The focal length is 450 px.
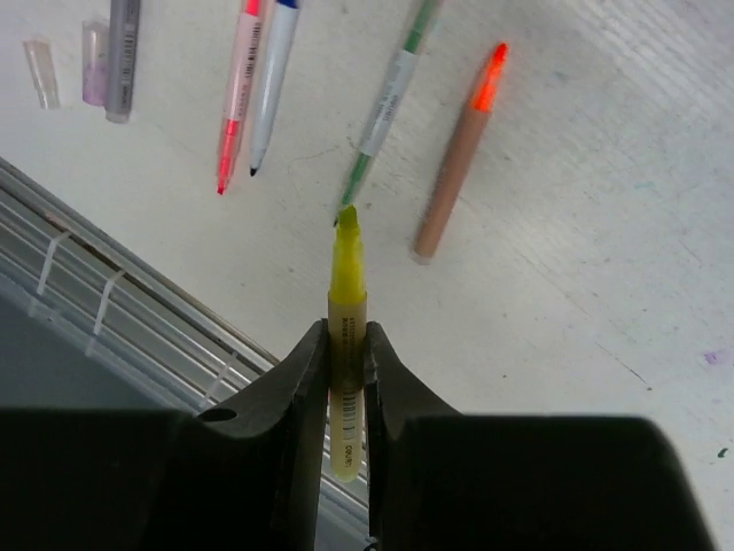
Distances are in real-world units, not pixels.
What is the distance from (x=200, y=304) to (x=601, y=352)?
251 mm

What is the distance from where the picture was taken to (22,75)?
250mm

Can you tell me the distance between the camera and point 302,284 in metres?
0.273

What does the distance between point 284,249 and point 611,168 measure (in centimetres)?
17.3

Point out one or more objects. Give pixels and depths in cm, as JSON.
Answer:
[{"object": "bared yellow pen", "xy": [345, 263], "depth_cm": 12.6}]

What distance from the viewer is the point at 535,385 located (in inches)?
10.49

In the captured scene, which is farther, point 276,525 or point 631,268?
point 631,268

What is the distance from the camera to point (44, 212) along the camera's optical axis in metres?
0.304

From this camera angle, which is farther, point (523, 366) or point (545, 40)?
point (523, 366)

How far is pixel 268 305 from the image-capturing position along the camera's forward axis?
290mm

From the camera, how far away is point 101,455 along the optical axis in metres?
0.033

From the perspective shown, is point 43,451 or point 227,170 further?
point 227,170

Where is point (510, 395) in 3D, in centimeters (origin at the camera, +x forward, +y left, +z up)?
(27.5, -8.8, -6.9)

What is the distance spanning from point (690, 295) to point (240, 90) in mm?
239

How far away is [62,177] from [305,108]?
17.5 centimetres

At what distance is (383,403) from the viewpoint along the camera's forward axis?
82 millimetres

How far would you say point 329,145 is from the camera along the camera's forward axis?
22.5 cm

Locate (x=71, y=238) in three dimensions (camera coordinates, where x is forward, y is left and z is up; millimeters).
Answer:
(310, 206, 31)
